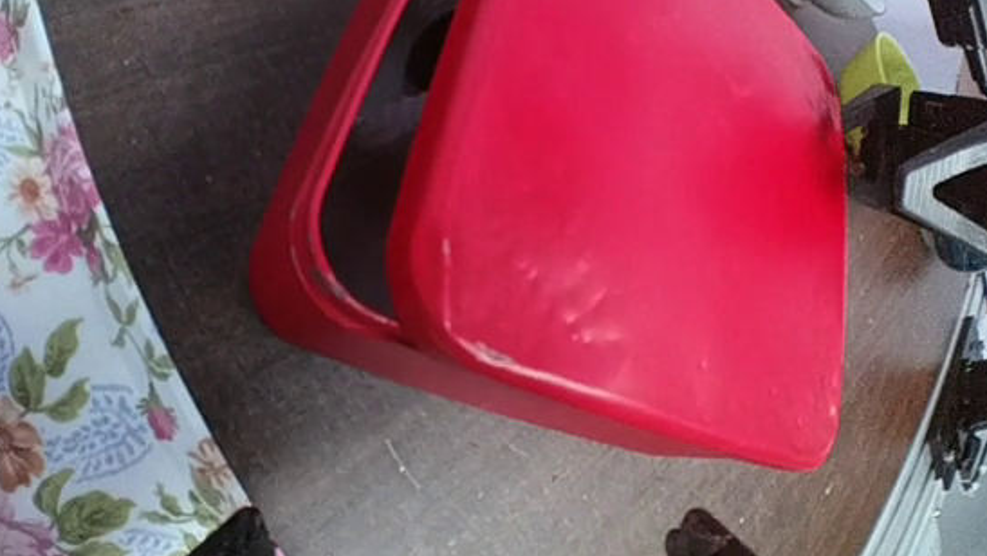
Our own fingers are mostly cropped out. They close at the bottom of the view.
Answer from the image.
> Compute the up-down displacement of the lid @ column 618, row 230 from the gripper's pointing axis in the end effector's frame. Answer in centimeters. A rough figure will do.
up by 3
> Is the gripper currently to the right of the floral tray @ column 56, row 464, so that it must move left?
Yes
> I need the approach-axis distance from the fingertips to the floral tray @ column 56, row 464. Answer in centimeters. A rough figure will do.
2
